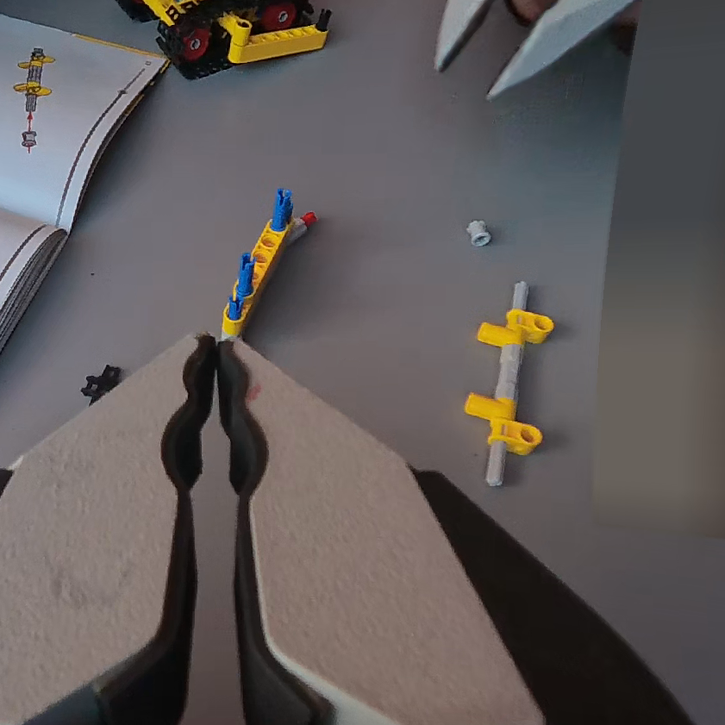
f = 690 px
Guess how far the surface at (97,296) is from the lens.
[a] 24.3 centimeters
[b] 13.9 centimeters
a
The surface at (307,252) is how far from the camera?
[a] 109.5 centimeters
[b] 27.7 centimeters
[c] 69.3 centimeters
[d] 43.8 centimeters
b
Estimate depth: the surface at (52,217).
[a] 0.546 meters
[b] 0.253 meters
b
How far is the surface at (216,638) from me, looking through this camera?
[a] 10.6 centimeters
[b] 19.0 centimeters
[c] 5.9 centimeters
b
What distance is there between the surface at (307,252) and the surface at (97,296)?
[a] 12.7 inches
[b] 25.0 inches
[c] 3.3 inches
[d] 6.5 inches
c
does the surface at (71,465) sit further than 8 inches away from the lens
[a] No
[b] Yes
a
